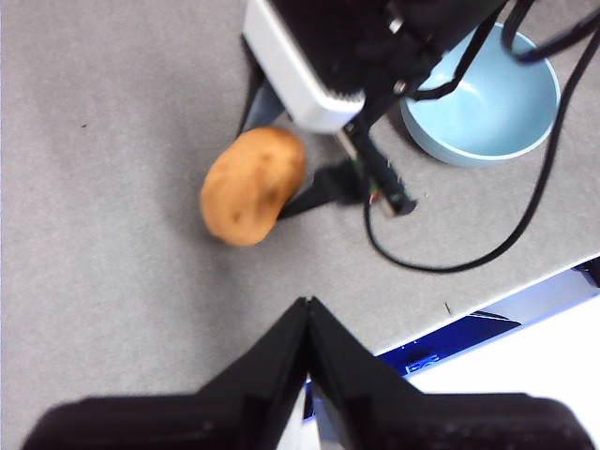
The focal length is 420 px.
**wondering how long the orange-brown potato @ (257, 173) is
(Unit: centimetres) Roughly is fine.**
About 9 cm

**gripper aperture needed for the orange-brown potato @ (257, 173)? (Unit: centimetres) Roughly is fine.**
About 5 cm

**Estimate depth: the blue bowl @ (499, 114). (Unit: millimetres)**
About 364 mm

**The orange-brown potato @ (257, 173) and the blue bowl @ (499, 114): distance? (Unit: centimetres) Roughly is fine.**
About 22 cm

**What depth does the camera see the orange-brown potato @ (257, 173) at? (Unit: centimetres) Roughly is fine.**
About 28 cm

